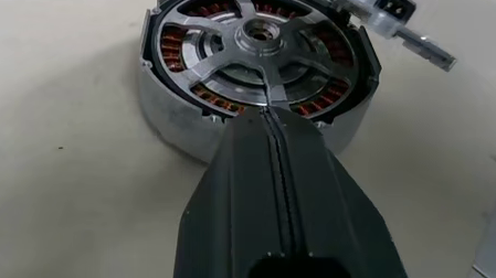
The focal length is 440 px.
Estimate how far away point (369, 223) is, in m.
0.064
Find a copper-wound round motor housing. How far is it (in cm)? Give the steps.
Pixel: (238, 44)
Edge pixels: (139, 75), (376, 59)
Size in pixels = √((376 − 139)² + (75 − 59)²) = 238 px
Real size ≈ 8.8 cm
Depth = focal length × real size ÷ size in pixels = 440 × 8.8 ÷ 238 = 16.3 cm
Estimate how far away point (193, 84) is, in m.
0.146
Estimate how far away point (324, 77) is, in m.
0.160
